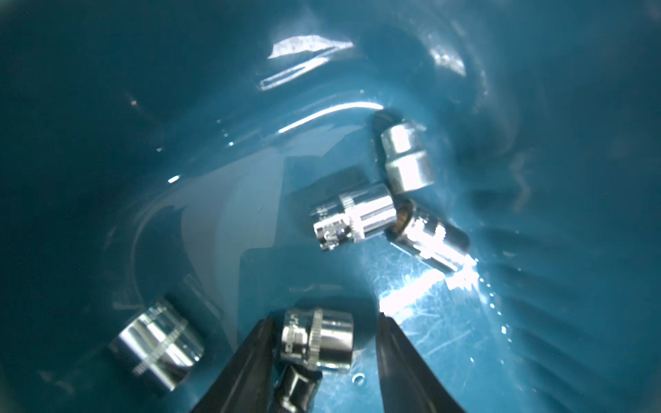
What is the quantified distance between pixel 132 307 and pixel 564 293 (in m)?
0.150

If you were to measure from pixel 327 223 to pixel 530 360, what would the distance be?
4.33 inches

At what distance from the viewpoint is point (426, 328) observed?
0.340 ft

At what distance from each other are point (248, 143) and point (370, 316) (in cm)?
8.5

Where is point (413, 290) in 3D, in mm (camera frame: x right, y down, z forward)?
(38, 37, 101)

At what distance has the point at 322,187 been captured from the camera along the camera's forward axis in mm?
94

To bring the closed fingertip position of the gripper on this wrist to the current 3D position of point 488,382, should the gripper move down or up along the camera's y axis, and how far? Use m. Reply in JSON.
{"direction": "down", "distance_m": 0.030}

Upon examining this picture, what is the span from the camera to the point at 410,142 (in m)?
0.085

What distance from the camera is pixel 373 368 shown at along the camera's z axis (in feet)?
0.340

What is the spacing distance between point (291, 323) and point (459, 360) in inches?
3.21

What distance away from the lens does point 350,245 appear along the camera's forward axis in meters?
0.097

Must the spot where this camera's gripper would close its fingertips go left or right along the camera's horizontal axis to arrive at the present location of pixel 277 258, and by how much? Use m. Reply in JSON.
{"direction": "left", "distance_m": 0.020}

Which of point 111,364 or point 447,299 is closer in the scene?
point 111,364

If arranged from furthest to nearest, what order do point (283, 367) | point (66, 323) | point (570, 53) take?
point (283, 367), point (66, 323), point (570, 53)

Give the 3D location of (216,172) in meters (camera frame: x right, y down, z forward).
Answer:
(-0.042, -0.010, 0.089)

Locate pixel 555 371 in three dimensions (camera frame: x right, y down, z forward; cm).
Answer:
(9.2, 6.4, 9.3)

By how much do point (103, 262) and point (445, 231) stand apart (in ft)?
0.407

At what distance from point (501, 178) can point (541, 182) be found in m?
0.012

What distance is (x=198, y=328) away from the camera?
9.3 cm

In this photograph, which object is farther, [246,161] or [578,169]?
[246,161]

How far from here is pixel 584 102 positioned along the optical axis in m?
0.049

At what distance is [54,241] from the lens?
68 millimetres

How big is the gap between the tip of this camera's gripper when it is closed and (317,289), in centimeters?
1.6

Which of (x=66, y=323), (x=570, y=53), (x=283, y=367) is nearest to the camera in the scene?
(x=570, y=53)

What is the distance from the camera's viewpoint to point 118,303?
0.280ft

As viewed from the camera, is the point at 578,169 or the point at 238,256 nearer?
the point at 578,169

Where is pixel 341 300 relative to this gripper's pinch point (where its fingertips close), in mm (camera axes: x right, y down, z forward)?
(6, -10, 4)
